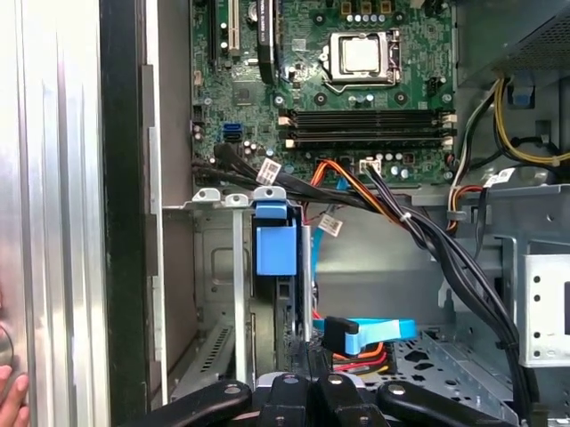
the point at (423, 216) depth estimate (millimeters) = 280
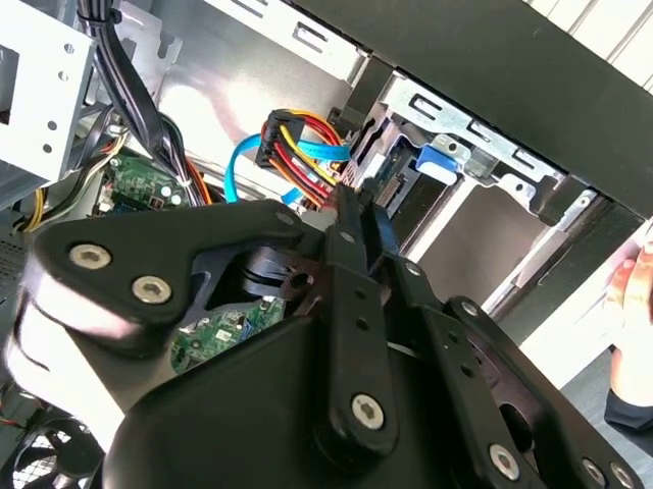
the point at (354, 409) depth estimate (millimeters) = 64
